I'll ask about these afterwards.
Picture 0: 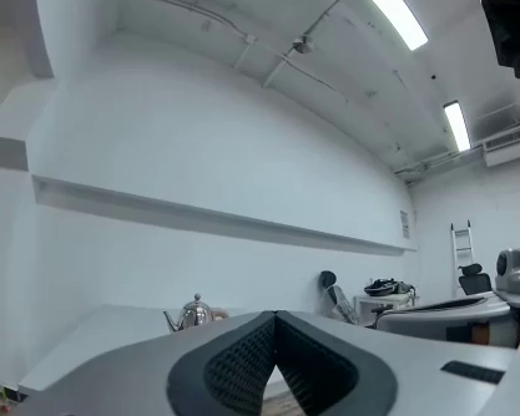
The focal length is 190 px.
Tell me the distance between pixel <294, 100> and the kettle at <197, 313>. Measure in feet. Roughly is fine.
Approximately 8 feet.
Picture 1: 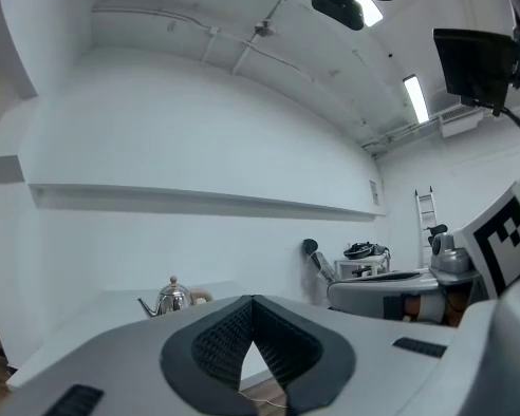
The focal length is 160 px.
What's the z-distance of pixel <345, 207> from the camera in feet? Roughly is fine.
Approximately 7 feet.
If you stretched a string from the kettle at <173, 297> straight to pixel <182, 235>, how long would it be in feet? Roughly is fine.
Approximately 3 feet.
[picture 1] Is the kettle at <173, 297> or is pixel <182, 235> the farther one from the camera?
Pixel <182, 235>.
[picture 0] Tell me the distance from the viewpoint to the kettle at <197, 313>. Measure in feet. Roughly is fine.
Approximately 2 feet.
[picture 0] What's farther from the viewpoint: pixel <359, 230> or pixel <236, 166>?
Pixel <359, 230>.
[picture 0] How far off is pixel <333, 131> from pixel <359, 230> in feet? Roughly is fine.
Approximately 5 feet.
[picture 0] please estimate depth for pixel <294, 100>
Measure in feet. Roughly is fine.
Approximately 7 feet.
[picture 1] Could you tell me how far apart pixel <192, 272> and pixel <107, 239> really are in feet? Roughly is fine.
Approximately 2 feet.
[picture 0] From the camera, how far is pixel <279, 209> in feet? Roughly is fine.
Approximately 5 feet.
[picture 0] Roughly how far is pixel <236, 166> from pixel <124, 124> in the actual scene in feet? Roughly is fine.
Approximately 3 feet.
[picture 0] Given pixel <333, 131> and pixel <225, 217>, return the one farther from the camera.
Pixel <333, 131>.
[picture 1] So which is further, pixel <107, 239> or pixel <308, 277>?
Pixel <308, 277>.
